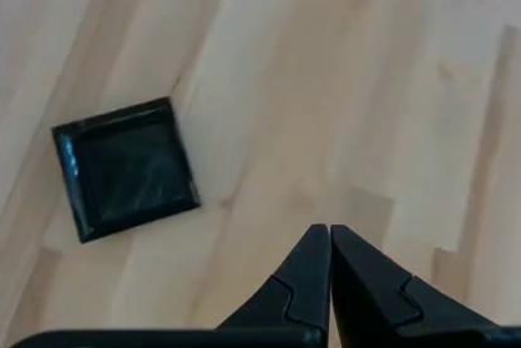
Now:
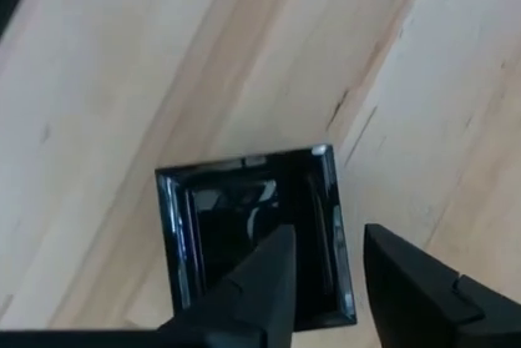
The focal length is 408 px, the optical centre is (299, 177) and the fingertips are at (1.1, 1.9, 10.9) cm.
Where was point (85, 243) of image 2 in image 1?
[2, 196]
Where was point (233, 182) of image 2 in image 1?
[112, 133]
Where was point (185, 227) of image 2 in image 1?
[79, 171]
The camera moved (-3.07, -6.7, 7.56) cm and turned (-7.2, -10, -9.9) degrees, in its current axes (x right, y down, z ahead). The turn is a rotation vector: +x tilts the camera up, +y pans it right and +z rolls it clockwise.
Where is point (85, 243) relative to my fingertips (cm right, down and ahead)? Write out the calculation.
In image 1: (2, 196)
Lens distortion: small
Without the rotation = (2, 196) rotated by (7.2, 10, 9.9) degrees = (102, 104)
Disparity in y = 104 - 243 = -139 px
Pixels from centre = 104 - 177 = -73 px
Depth = (focal length · move down - pixels from centre · move ahead) / disparity = (408 · (-6.7) - (-73) · 7.56) / (-139) = (-2733.6 - (-551.88)) / (-139) = -2181.72 / (-139) = 15.7 cm
Right of the camera = (x - centre x) · depth / focal length = (85 - 299) · 15.7 / 408 = -8.2 cm
Down from the camera = (y - centre y) · depth / focal length = (243 - 177) · 15.7 / 408 = 2.5 cm
From the fingertips = (right, down, depth) - fingertips = (-8.2, 2.5, 15.7) - (1.1, 1.9, 10.9) = (-9.3, 0.6, 4.8) cm
Would the fingertips close on that exact spot? no
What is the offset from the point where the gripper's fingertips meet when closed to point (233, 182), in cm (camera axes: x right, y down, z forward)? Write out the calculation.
In image 1: (112, 133)
Lens distortion: small
Without the rotation = (112, 133) rotated by (7.2, 10, 9.9) degrees = (203, 60)
Disparity in y = 60 - 182 = -122 px
Pixels from centre = 60 - 177 = -117 px
Depth = (focal length · move down - pixels from centre · move ahead) / disparity = (408 · (-6.7) - (-117) · 7.56) / (-122) = (-2733.6 - (-884.52)) / (-122) = -1849.08 / (-122) = 15.2 cm
Right of the camera = (x - centre x) · depth / focal length = (233 - 299) · 15.2 / 408 = -2.5 cm
Down from the camera = (y - centre y) · depth / focal length = (182 - 177) · 15.2 / 408 = 0.2 cm
From the fingertips = (right, down, depth) - fingertips = (-2.5, 0.2, 15.2) - (1.1, 1.9, 10.9) = (-3.6, -1.7, 4.3) cm
Would the fingertips close on that exact spot? no
